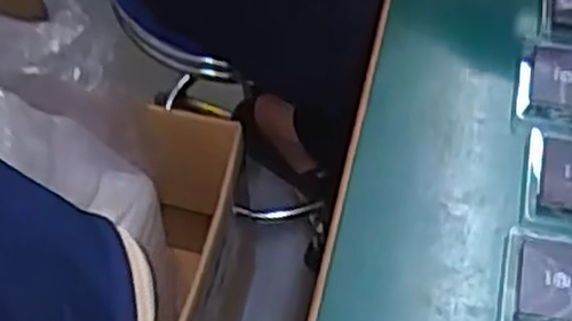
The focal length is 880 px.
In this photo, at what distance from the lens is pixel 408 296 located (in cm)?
50.5

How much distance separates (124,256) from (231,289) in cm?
100.9

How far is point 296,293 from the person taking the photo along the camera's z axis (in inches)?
54.11

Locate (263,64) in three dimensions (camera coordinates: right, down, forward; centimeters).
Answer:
(-2.3, -10.1, 95.4)

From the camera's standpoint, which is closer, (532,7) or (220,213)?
(532,7)

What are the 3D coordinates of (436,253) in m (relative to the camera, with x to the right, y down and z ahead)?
(0.090, 0.055, 0.521)

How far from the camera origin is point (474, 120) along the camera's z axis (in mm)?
574

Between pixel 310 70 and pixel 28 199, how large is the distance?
0.60 m

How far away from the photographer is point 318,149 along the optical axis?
42.98 inches

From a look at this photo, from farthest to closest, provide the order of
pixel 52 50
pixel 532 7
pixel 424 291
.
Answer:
pixel 52 50
pixel 532 7
pixel 424 291

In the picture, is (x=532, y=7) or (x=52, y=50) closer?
(x=532, y=7)

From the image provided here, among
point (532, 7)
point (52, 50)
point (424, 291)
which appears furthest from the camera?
point (52, 50)

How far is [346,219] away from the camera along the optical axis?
0.54 metres

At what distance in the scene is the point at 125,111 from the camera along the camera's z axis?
101.1cm

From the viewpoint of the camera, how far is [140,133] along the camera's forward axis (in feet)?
3.33

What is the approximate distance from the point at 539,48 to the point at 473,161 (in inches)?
4.49

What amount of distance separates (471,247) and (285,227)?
0.80 metres

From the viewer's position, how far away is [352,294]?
1.657 feet

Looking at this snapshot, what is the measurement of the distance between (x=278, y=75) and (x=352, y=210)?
436mm

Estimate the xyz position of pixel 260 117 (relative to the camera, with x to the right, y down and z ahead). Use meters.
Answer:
(-0.033, -0.057, 1.188)

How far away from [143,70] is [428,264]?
2.785 ft

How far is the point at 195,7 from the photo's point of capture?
92.5cm
